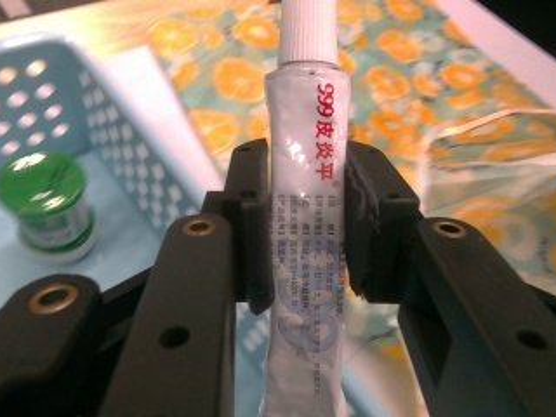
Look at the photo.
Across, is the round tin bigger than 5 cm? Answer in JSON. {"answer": false}
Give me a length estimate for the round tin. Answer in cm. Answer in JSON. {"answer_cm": 6.1}
